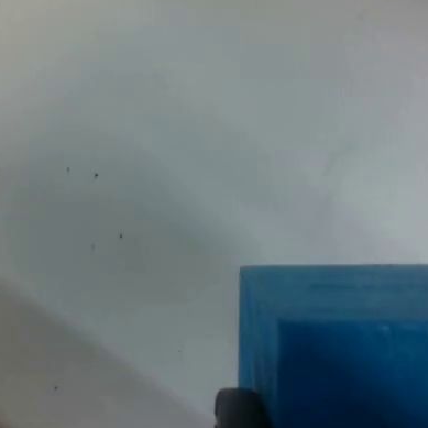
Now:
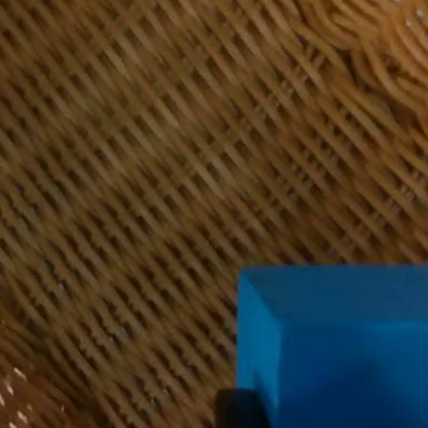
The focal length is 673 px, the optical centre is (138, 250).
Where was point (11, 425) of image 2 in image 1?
out of view
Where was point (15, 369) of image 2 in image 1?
out of view
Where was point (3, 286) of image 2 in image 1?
out of view
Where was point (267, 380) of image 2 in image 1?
on the gripper
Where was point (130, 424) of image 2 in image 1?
on the gripper
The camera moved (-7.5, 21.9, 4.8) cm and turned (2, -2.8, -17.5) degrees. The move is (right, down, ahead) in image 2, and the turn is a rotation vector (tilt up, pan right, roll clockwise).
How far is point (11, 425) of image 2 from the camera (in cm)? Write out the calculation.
Same point in image 1: out of view, so can't triangulate
Depth by eye ≈ 19.7 cm
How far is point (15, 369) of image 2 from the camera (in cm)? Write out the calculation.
Same point in image 1: out of view, so can't triangulate
Depth by eye ≈ 21.4 cm
